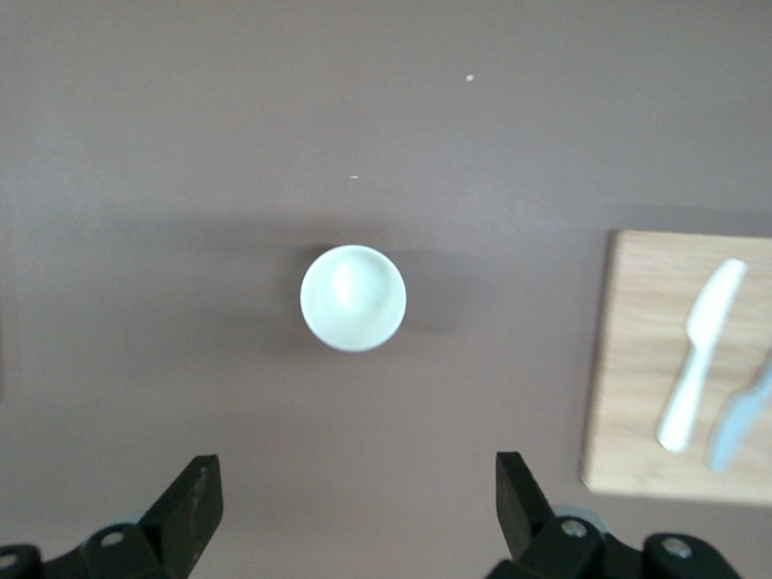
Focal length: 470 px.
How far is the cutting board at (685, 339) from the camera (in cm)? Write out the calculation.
True span ≈ 23.9 cm
Opposite edges: (676, 498), (691, 235)
Span in the image = √((691 − 676)² + (498 − 235)²) = 263 px
Distance from the camera = focal length × true span / span in the image = 470 × 23.9 / 263 = 42.7 cm
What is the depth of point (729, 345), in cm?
40.1
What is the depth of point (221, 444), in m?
0.440
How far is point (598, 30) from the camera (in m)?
0.382
